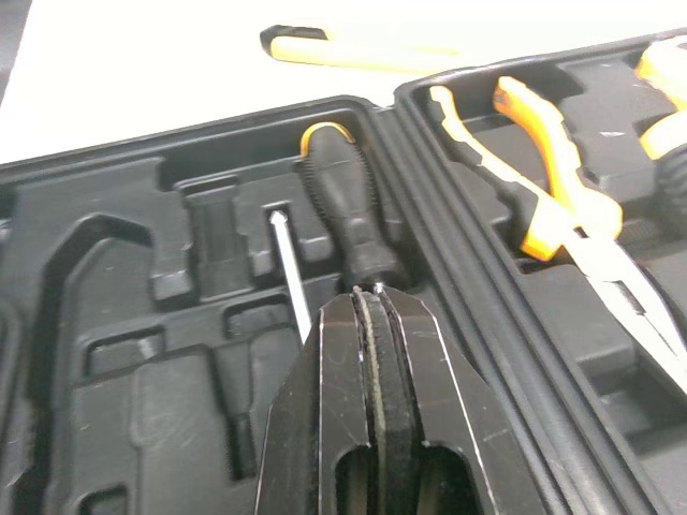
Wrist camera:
How far off is the point at (628, 454) from whoever took this picture?
(A) 159 mm
(B) 103 mm
(C) 43 mm
(D) 66 mm
=> B
Say the depth of the point at (640, 318).
(A) 128 mm
(B) 13 mm
(C) 60 mm
(D) 28 mm
=> A
What's the depth to the point at (655, 195)?
(A) 163 mm
(B) 108 mm
=> A
If you stretched a string from the point at (105, 61) straight to the point at (298, 191), how long would it be?
(A) 315 mm
(B) 490 mm
(C) 202 mm
(D) 764 mm
=> C
Give the depth of the point at (616, 412) relative to the camera.
(A) 118 mm
(B) 253 mm
=> A
Measure the straight-line distance from the point at (628, 454) to the point at (640, 318).
(A) 22 mm
(B) 5 mm
(C) 10 mm
(D) 45 mm
=> D
